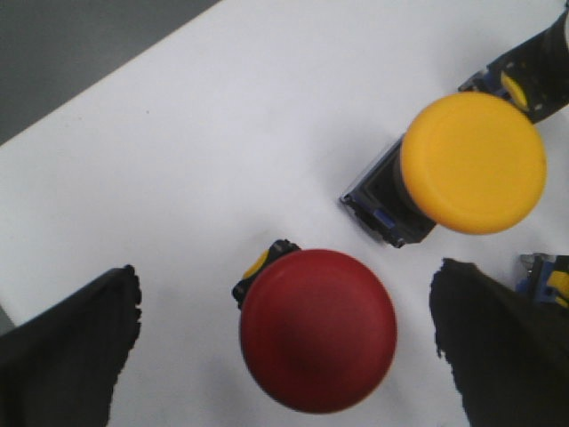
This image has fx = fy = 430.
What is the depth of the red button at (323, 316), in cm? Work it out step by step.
Real span ≈ 3.8 cm
Endpoints: (257, 383), (370, 270)
Span in pixels = √((370 - 257)² + (383 - 270)²) = 160 px
Distance from the camera = focal length · real span / span in pixels = 430 · 3.8 / 160 = 10.2 cm
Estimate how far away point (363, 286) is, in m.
0.11
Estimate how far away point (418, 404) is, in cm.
17.6
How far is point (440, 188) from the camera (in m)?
0.11
